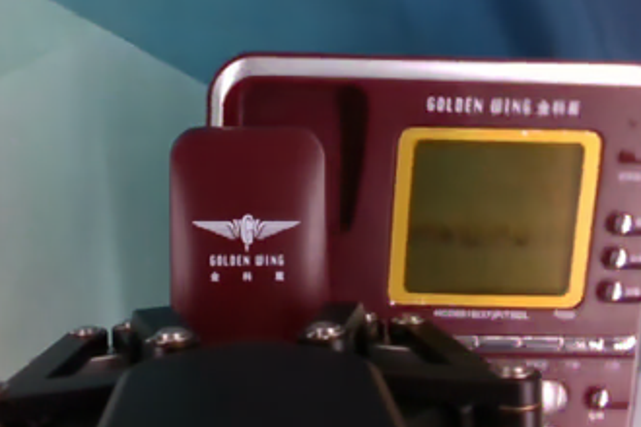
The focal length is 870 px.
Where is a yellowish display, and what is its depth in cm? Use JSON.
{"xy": [494, 197], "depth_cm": 31.5}
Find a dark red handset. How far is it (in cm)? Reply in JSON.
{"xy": [267, 179], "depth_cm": 17.3}
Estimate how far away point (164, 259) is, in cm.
36.8
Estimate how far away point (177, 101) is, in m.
0.369
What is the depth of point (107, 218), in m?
0.366
